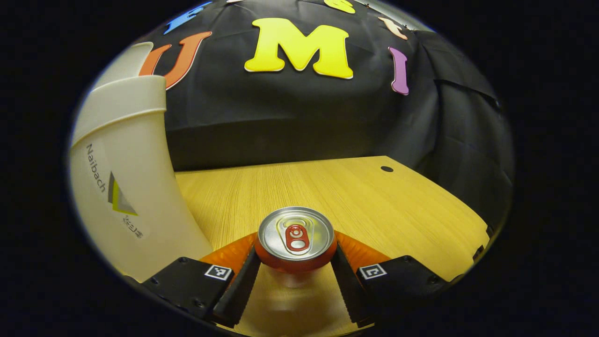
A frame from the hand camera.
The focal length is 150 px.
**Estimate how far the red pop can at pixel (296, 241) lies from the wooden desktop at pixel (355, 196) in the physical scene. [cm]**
29.1

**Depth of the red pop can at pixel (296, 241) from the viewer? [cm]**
10.0

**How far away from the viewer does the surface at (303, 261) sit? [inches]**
3.4

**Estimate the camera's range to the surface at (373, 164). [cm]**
53.7

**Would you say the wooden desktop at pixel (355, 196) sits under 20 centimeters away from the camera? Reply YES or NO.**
NO

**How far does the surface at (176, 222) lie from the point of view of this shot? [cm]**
11.7

